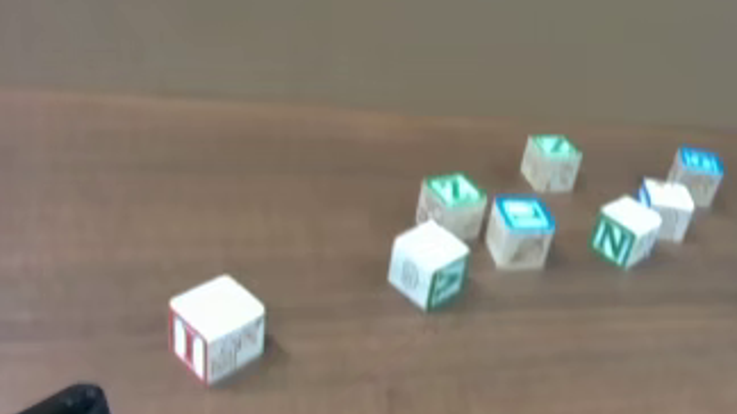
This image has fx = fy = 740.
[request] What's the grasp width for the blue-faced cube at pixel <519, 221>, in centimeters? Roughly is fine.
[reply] 4
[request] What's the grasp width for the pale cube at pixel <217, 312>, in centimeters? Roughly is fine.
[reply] 5
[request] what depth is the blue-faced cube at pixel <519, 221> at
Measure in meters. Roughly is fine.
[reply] 0.44
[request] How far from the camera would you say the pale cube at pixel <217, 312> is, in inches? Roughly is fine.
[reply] 13
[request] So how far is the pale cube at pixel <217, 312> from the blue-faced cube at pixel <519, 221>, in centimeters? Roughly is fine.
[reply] 18
